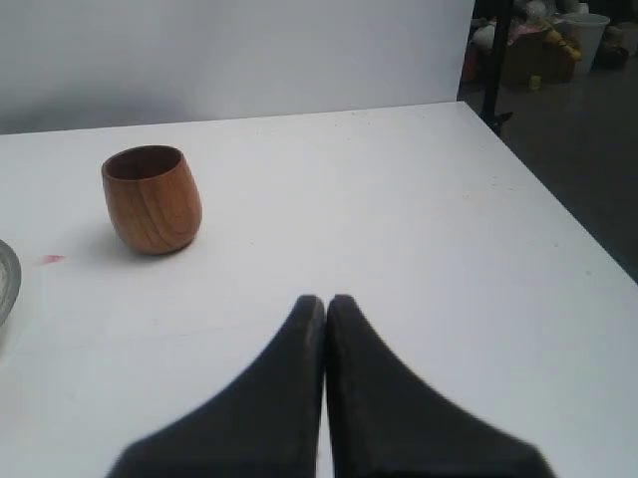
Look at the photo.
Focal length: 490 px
camera depth of the wooden cup at pixel column 152, row 198 ... 391 millimeters
camera depth of pixel column 529, row 196 ... 498 millimeters
camera depth of pixel column 588, row 303 ... 372 millimeters
camera depth of pixel column 399, row 46 ... 663 millimeters
camera depth of pixel column 291, row 355 ... 91 millimeters
camera depth of pixel column 420, row 338 ... 348 millimeters
d(pixel column 399, row 46, the wooden cup at pixel column 152, row 198) ... 422 millimeters
farther from lens, pixel column 548, row 198 or pixel column 266, row 312 ... Pixel column 548, row 198
